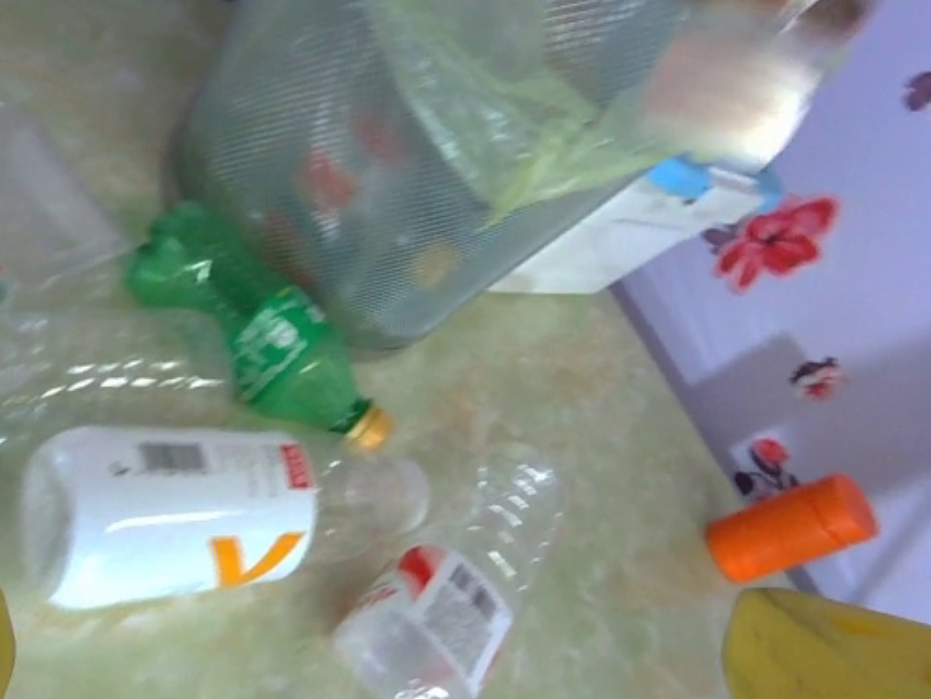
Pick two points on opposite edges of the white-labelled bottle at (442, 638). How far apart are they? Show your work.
Physical size ≈ 6.5 cm
Endpoints: (362, 598), (493, 664)
Size in the image = √((493 - 362)² + (664 - 598)²) = 147 px
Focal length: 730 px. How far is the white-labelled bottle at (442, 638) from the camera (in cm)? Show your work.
Distance from the camera = focal length × physical size / size in the image = 730 × 6.5 / 147 = 32.3 cm
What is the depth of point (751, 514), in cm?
57.7
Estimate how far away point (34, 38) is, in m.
0.45
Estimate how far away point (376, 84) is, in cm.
31.9
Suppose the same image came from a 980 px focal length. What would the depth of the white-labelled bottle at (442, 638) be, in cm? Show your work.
Distance from the camera = focal length × physical size / size in the image = 980 × 6.5 / 147 = 43.3 cm
